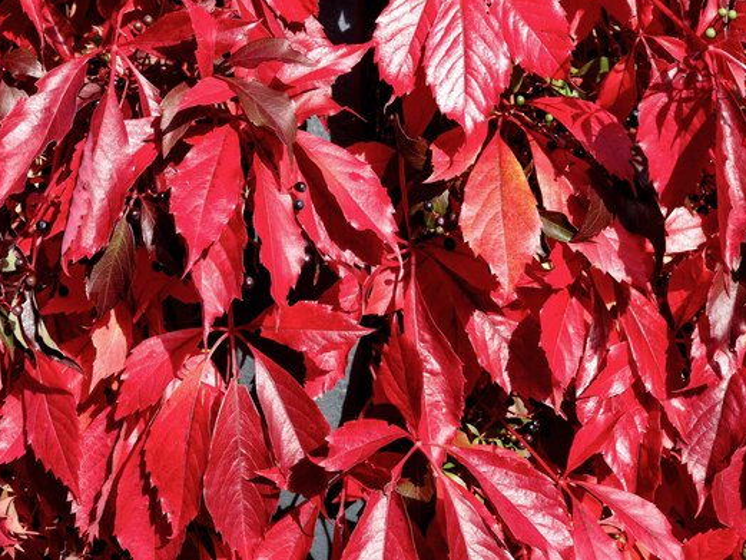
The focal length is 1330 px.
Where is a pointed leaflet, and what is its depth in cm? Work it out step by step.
Position in the image: (735, 176)
Opposite edges: (728, 90), (736, 268)
Span in the image = √((736 - 728)² + (268 - 90)²) = 178 px
Real span ≈ 10.0 cm
Depth = focal length · real span / span in the image = 1330 · 10.0 / 178 = 74.7 cm
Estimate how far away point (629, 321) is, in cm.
84.4
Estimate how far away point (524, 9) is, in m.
0.788
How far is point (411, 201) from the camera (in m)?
0.844
